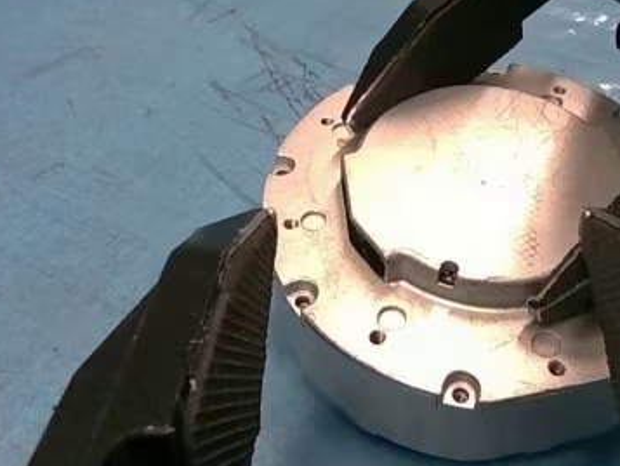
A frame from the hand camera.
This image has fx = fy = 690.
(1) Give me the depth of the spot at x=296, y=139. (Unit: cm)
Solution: 15.8
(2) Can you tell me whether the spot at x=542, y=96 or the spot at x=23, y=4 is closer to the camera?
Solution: spot at x=542, y=96
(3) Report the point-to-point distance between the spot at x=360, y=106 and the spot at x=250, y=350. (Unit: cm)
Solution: 7.4
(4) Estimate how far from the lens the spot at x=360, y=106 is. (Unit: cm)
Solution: 15.2
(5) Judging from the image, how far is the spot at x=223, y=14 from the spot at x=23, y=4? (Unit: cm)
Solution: 8.3
